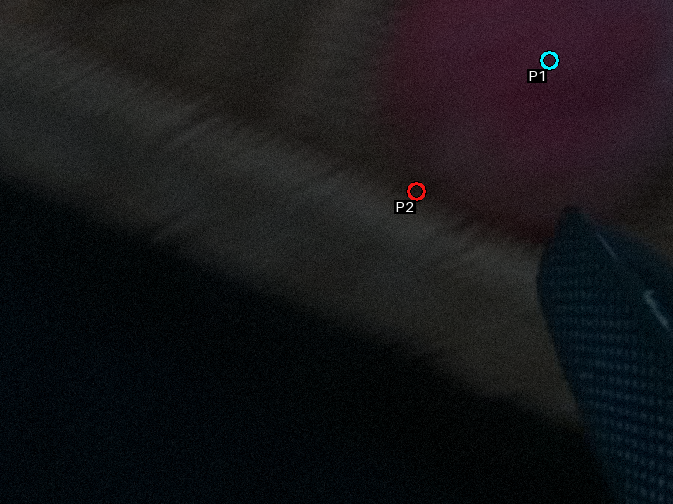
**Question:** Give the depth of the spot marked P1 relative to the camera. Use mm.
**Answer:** 201 mm.

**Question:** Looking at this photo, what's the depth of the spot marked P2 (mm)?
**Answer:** 259 mm.

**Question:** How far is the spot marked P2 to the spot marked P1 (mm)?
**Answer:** 65 mm.

